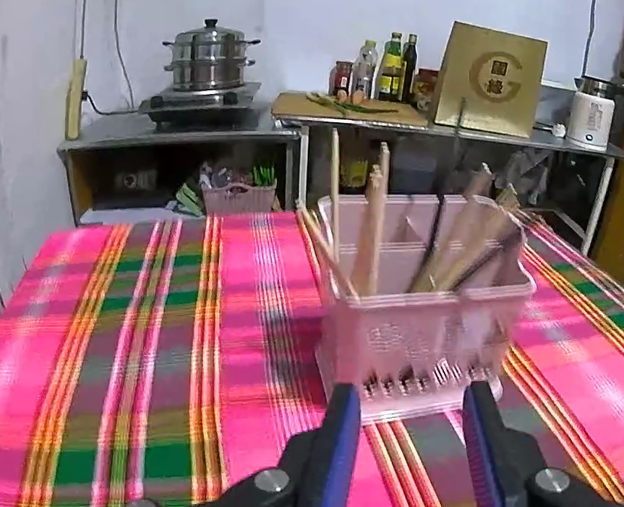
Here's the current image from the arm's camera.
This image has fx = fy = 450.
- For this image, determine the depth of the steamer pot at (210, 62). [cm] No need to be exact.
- approximately 123 cm
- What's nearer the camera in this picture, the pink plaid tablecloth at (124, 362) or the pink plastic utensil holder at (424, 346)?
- the pink plastic utensil holder
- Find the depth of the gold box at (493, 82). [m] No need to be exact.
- approximately 1.13 m
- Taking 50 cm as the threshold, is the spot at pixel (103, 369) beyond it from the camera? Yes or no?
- no
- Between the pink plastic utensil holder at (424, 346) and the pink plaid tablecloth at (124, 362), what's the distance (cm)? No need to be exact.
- approximately 26 cm
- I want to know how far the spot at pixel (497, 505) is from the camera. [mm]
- approximately 64 mm
